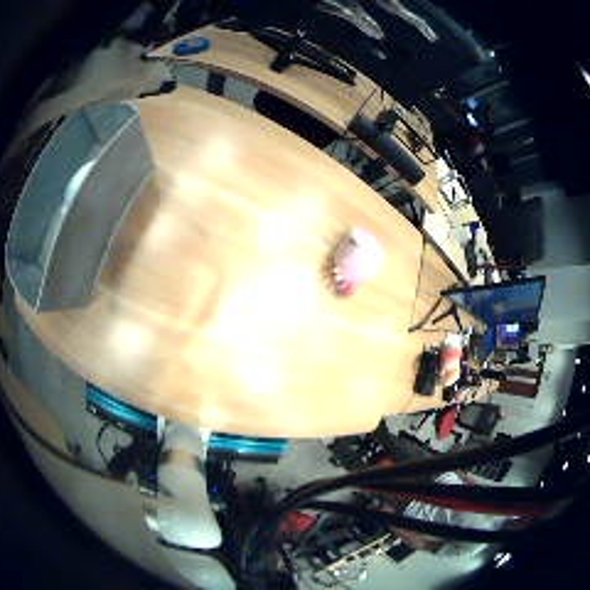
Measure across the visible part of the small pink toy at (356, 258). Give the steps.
Actual size ≈ 12.7 cm
Opposite edges: (335, 280), (375, 240)
Size in pixels = √((375 − 335)² + (280 − 240)²) = 57 px
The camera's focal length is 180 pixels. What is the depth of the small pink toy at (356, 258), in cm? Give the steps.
Depth = focal length × actual size / size in pixels = 180 × 12.7 / 57 = 40.1 cm
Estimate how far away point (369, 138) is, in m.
0.436
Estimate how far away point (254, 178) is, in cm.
37.7
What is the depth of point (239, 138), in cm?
36.4
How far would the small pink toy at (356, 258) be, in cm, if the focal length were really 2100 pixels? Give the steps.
Depth = focal length × actual size / size in pixels = 2100 × 12.7 / 57 = 467.9 cm
